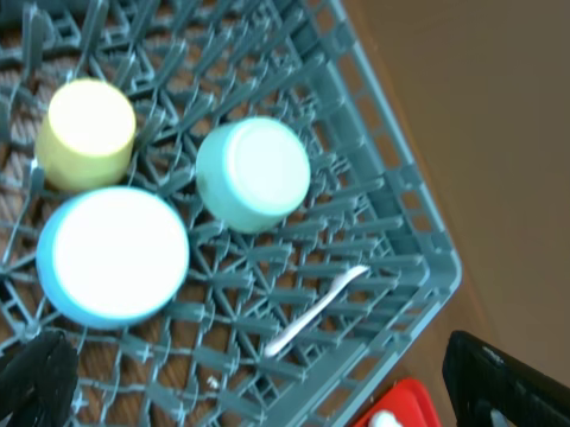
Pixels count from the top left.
Seen from the camera, the upturned yellow cup at x=89, y=134 lies at a depth of 0.268 m.
Going straight from the upturned yellow cup at x=89, y=134 to pixel x=234, y=135 covers 0.128 m.
Pixel x=411, y=317 sits 0.463 m from the camera.
Looking through the camera, pixel x=234, y=135 is about 0.355 m away.
Depth comparison of pixel x=128, y=254 and pixel x=234, y=23: the farther is pixel x=234, y=23.
